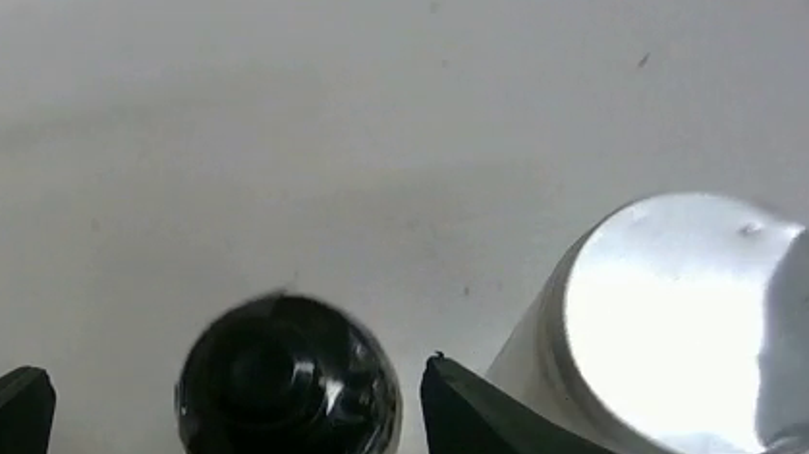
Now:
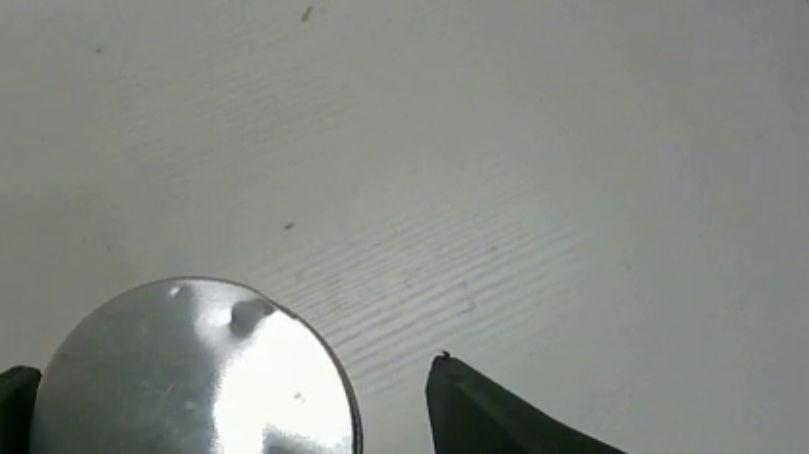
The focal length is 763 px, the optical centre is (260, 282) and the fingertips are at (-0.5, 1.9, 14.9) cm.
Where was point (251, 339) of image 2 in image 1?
[770, 248]
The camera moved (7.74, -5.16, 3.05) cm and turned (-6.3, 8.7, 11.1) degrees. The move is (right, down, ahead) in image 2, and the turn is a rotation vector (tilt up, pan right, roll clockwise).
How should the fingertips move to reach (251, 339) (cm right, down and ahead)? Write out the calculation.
Match in image 1: (770, 248)
Lens distortion: small
Without the rotation = (770, 248) rotated by (6.3, -8.7, -11.1) degrees = (602, 89)
Shift in x = 602 - 251 = 351 px
Pixels from centre = 602 - 260 = 342 px
Depth = (focal length · move right - pixels from centre · move ahead) / shift = (763 · 7.74 - 342 · 3.05) / 351 = (5905.62 - 1043.1) / 351 = 4862.52 / 351 = 13.9 cm
Right of the camera = (x - centre x) · depth / focal length = (251 - 260) · 13.9 / 763 = -0.2 cm
Down from the camera = (y - centre y) · depth / focal length = (339 - 282) · 13.9 / 763 = 1.0 cm
Offset = (right, down, depth) - fingertips = (-0.2, 1.0, 13.9) - (-0.5, 1.9, 14.9) = (0.3, -0.9, -1.0) cm
Is that point where the fingertips would close? maybe
